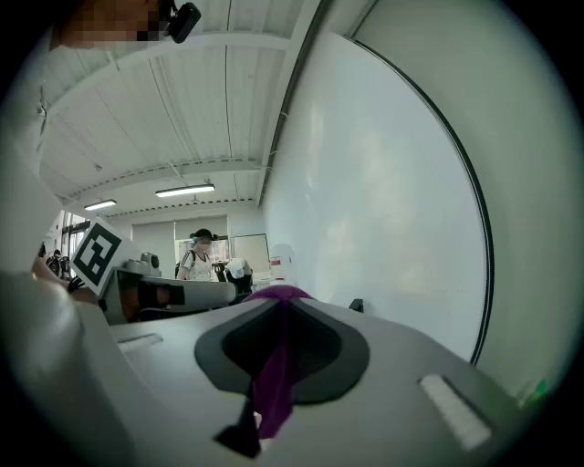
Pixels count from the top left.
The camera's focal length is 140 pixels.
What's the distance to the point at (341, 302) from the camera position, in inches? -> 31.4 in
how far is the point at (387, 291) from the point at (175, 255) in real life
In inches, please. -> 217.3 in
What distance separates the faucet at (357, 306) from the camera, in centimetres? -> 54.1 cm
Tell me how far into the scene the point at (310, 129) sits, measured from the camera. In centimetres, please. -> 90.9 cm
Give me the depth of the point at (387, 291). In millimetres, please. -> 478 mm
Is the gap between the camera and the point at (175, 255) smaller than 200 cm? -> No
